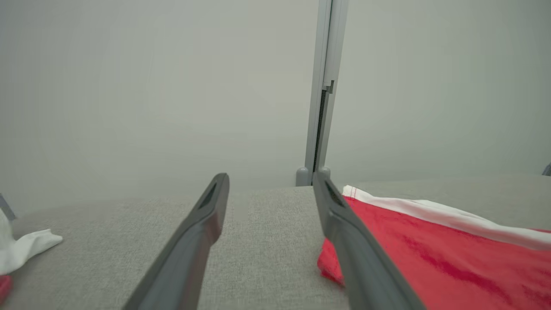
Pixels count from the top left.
camera-to-pixel column 234, row 79 distance (cm): 54.1
pixel column 452, row 108 z distance from camera (cm): 64.2
farther object (pixel column 326, row 221 | pixel column 416, row 204): pixel column 416, row 204
direct distance pixel column 416, row 204–pixel column 501, row 20 (cm): 69.3
pixel column 334, row 71 distance from lens (cm): 56.2
sensor-to-pixel column 277, row 147 distance (cm): 64.3
depth reading for pixel column 501, row 20 (cm): 53.5
